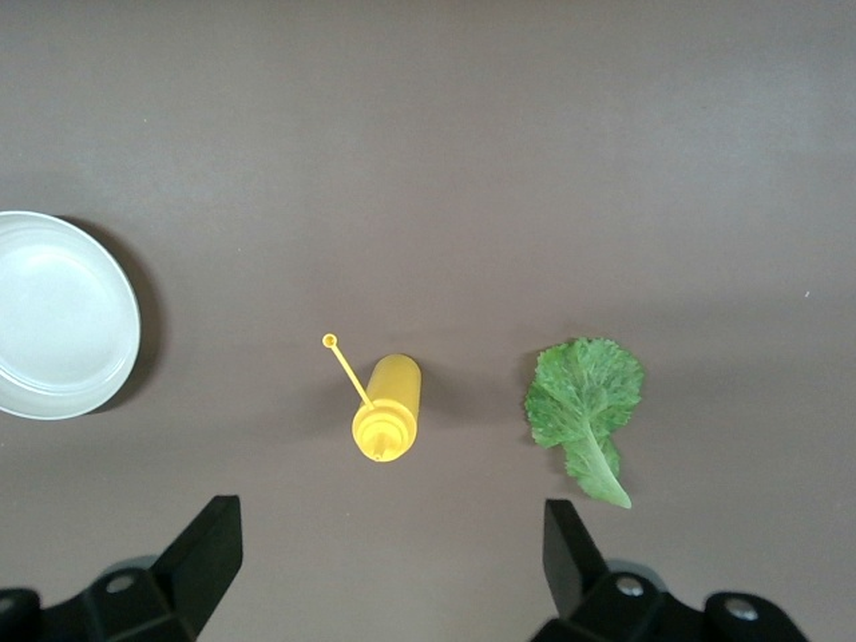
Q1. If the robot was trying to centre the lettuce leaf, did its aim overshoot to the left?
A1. yes

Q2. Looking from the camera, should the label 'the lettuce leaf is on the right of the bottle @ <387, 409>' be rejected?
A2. no

